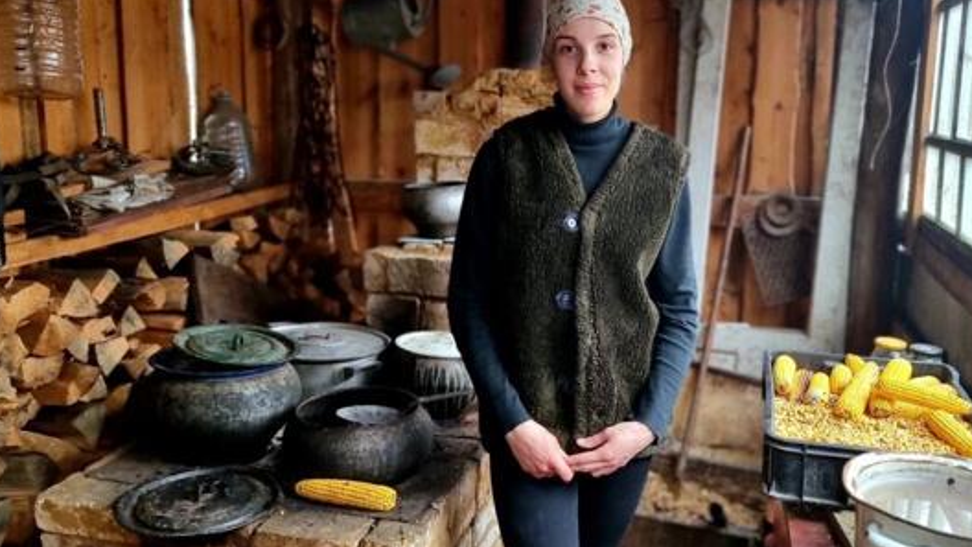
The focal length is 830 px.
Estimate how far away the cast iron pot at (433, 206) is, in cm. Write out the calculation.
Endpoints: (402, 200), (462, 200)
Actual size ≈ 24.6 cm
Size in the image = 462 − 402 = 60 px
Distance from the camera = focal length × actual size ÷ size in the image = 830 × 24.6 ÷ 60 = 340.3 cm
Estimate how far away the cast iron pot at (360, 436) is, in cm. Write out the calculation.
Endpoints: (285, 430), (436, 439)
Actual size ≈ 40.0 cm
Size in the image = √((436 − 285)² + (439 − 430)²) = 151 px
Distance from the camera = focal length × actual size ÷ size in the image = 830 × 40.0 ÷ 151 = 219.9 cm
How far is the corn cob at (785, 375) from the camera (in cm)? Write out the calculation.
Endpoints: (785, 354), (785, 395)
Actual size ≈ 12.0 cm
Size in the image = 395 − 354 = 41 px
Distance from the camera = focal length × actual size ÷ size in the image = 830 × 12.0 ÷ 41 = 242.9 cm
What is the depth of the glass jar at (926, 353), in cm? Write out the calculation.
Endpoints: (908, 350), (944, 353)
Actual size ≈ 12.0 cm
Size in the image = √((944 − 908)² + (353 − 350)²) = 36 px
Distance from the camera = focal length × actual size ÷ size in the image = 830 × 12.0 ÷ 36 = 276.7 cm
